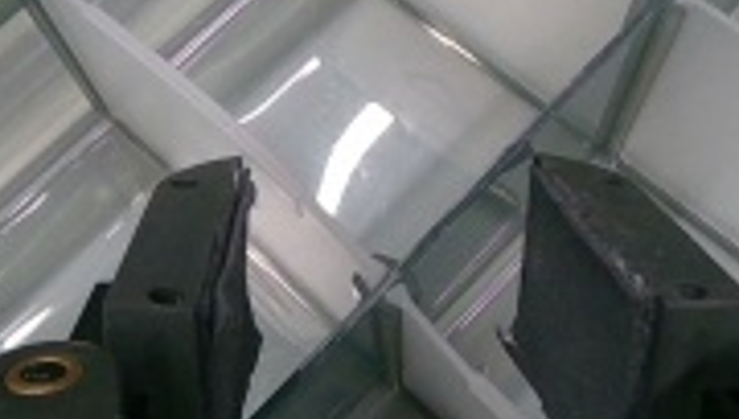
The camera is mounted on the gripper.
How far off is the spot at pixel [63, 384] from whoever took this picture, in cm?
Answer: I'd estimate 6.3 centimetres.
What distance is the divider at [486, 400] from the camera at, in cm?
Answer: The divider at [486, 400] sits about 9.0 centimetres away.
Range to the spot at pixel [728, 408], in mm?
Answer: About 65 millimetres from the camera.
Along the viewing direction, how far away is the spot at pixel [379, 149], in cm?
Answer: Maybe 14.3 centimetres.
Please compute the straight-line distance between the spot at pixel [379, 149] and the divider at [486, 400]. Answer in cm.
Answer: About 6.1 centimetres.
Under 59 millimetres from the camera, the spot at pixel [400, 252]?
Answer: no
